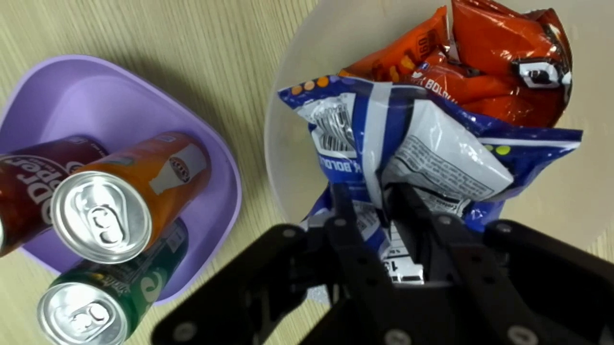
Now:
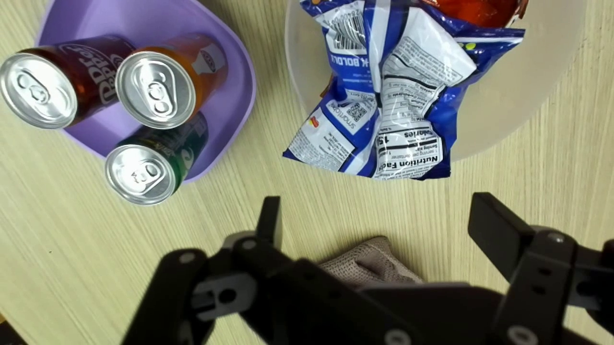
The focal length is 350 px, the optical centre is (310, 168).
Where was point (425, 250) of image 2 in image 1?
out of view
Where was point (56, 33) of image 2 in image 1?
[18, 135]
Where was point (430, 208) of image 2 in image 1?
hidden
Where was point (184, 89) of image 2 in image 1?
[138, 214]
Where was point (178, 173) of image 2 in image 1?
[133, 314]
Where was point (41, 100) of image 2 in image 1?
out of view
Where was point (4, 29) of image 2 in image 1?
out of view
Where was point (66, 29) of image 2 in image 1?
[29, 130]
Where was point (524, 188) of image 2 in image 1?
hidden
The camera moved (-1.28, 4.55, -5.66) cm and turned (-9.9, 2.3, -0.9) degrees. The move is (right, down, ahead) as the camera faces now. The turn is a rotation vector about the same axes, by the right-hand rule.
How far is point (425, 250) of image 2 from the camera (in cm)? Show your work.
In image 1: out of view, so can't triangulate
Estimated depth: about 43.5 cm
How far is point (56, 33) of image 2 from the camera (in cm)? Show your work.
In image 1: (18, 135)
Lens distortion: small
Corrected for the turn = (18, 135) rotated by (9.9, -2.3, 0.9) degrees = (-16, 65)
Shift in x = -16 - 56 = -72 px
Pixels from centre = -16 - 310 = -326 px
Depth = (focal length * move right - pixels from centre * move ahead) / shift = (350 * (-1.28) - (-326) * (-5.66)) / (-72) = (-448 - 1845.16) / (-72) = -2293.16 / (-72) = 31.8 cm
